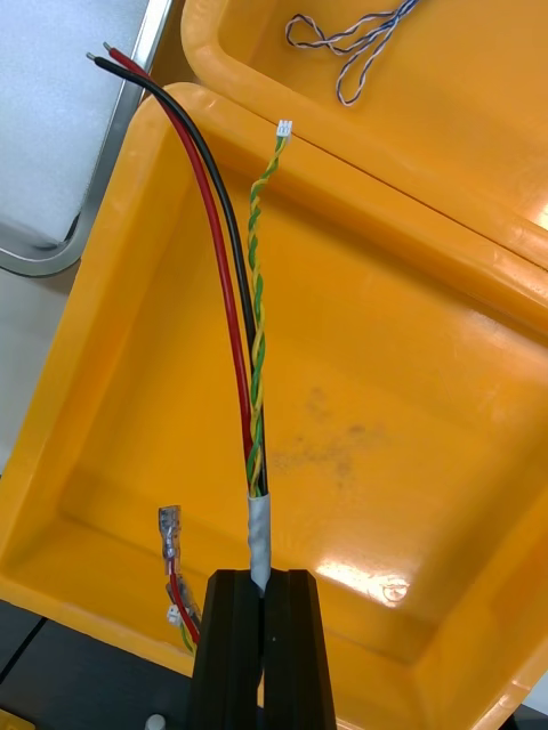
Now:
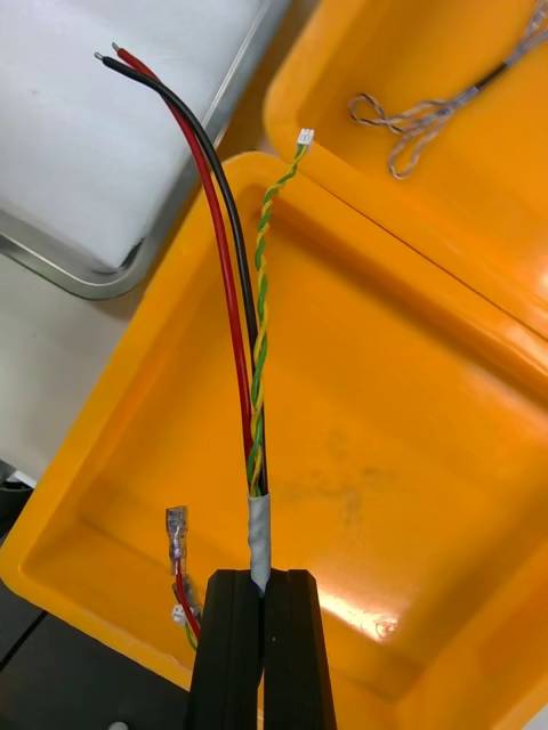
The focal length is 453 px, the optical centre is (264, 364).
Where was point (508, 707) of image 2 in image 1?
[525, 656]
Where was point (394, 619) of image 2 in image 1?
[401, 581]
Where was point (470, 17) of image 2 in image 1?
out of view
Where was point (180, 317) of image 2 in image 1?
[133, 286]
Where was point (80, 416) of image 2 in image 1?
[33, 401]
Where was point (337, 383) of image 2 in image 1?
[310, 339]
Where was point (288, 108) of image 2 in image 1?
[206, 28]
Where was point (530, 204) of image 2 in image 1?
[495, 117]
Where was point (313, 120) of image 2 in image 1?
[248, 50]
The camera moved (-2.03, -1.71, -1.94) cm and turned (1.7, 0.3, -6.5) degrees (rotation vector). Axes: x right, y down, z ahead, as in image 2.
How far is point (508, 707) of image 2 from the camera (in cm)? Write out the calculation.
Match in image 1: (525, 656)
Lens distortion: too large to triangulate
Depth: about 28.6 cm
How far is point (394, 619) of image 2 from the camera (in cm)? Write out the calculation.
Match in image 1: (401, 581)
Lens distortion: small
Without the rotation = (401, 581) rotated by (-1.7, -0.3, 6.5) degrees = (374, 612)
Parallax in x = 374 - 394 = -20 px
Pixels from centre = 374 - 264 = 110 px
Depth = (focal length * move right - pixels from centre * move ahead) / parallax = (453 * (-2.03) - 110 * (-1.94)) / (-20) = (-919.59 - (-213.4)) / (-20) = -706.19 / (-20) = 35.3 cm
